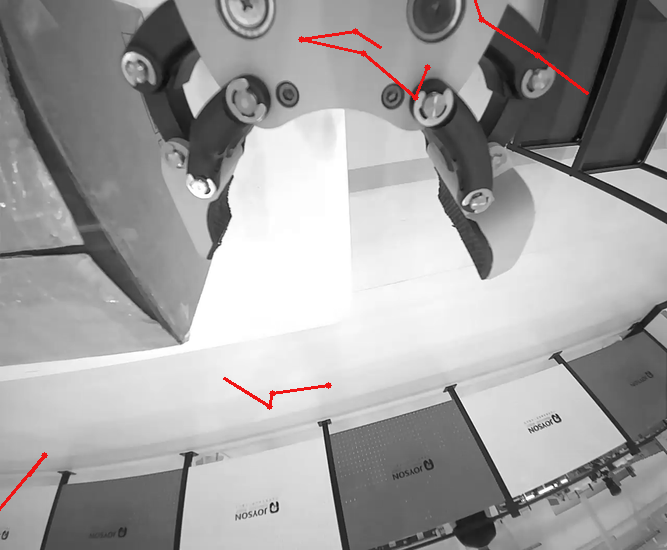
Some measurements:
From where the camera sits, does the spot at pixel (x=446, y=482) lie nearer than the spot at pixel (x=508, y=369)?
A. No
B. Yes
B
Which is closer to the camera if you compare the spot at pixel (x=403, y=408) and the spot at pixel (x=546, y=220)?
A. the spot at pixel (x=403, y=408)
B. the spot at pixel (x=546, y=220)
B
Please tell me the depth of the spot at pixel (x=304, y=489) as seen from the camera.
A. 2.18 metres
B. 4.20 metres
A
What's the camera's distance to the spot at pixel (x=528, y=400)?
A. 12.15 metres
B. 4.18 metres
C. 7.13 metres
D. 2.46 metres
D
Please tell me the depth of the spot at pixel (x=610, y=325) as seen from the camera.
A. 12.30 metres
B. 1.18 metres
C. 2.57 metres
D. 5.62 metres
C
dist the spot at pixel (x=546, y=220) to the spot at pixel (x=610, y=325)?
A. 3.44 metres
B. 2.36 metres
B
